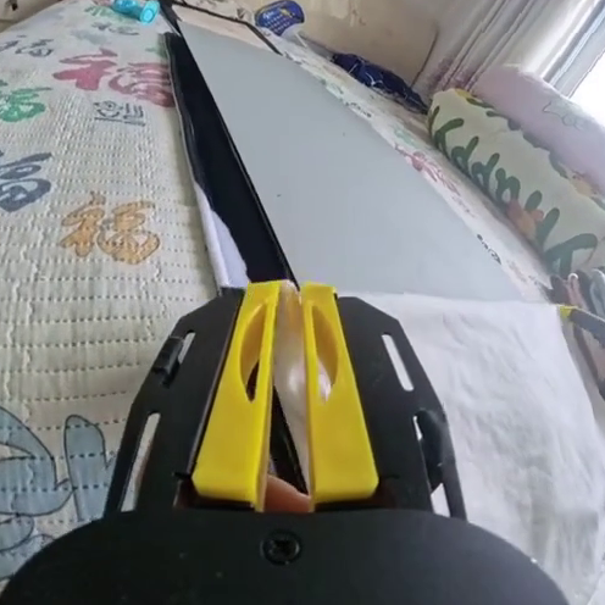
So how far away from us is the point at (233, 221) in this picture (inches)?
14.3 inches
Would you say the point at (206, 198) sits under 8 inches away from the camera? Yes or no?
No
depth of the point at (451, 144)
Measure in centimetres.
163.3 centimetres
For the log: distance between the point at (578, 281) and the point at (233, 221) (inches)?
43.4 inches
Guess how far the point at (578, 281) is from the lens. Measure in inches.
35.2 inches
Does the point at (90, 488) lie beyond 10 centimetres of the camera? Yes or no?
Yes
